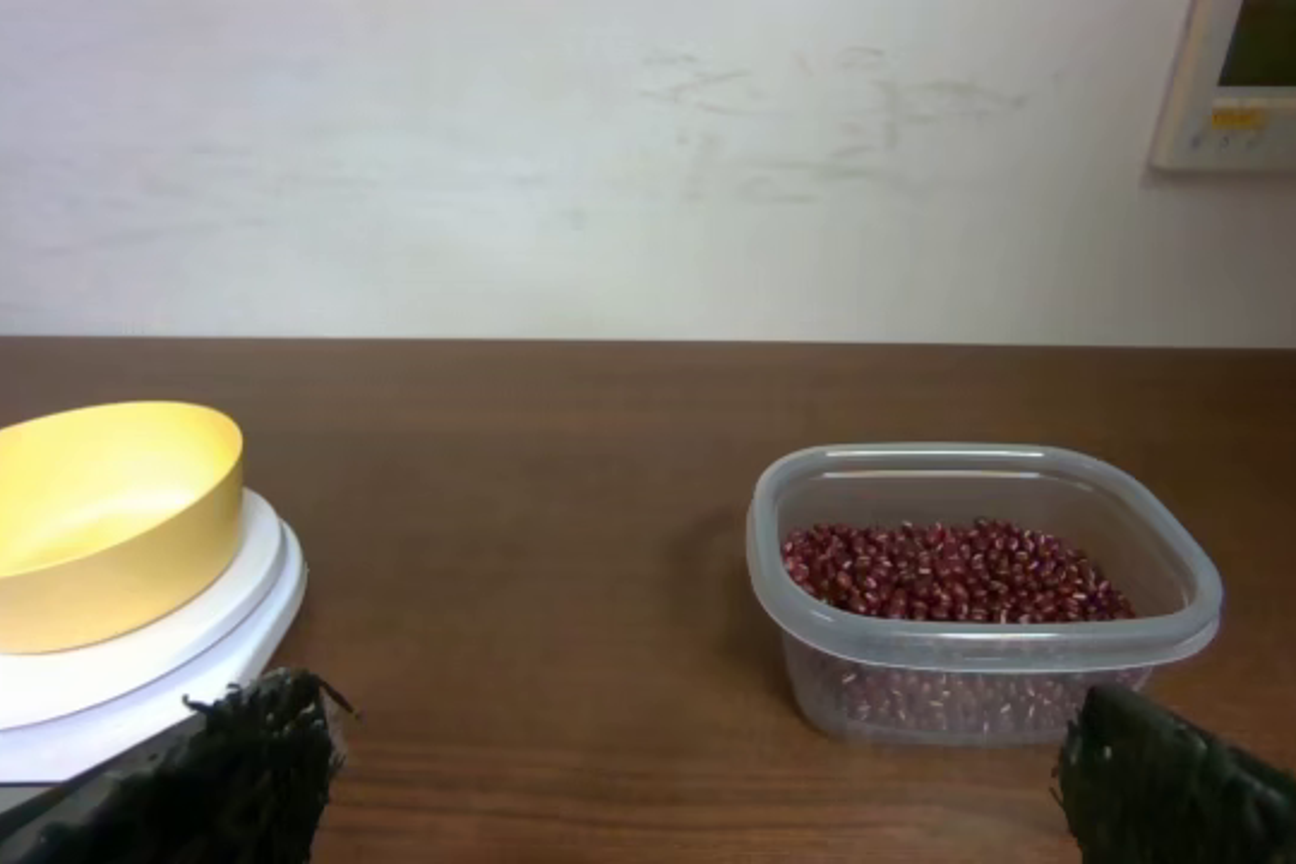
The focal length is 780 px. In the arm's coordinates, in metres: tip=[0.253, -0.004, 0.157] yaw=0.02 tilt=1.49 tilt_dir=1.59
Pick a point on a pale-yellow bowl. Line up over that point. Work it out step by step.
Pale-yellow bowl: at (97, 490)
Where the gripper would land: below the picture
Offset right in the picture ≈ -0.271 m
Offset up in the picture ≈ 0.217 m
Picture right, in the arm's axes = (cos(yaw), sin(yaw)) = (cos(0.02), sin(0.02)) = (1.000, 0.020)
Picture up, in the arm's axes = (-sin(yaw), cos(yaw)) = (-0.020, 1.000)
Move = offset right · picture right + offset up · picture up = -0.271 · (1.000, 0.020) + 0.217 · (-0.020, 1.000) = (-0.275, 0.212) m
Goal = tip + move = (0.253, -0.004) + (-0.275, 0.212) = (-0.022, 0.208) m
Distance to move = √((-0.275)² + 0.212²) = 0.347 m
Lined up already (within 0.02 m)? 0.347 ≥ 0.02, so no
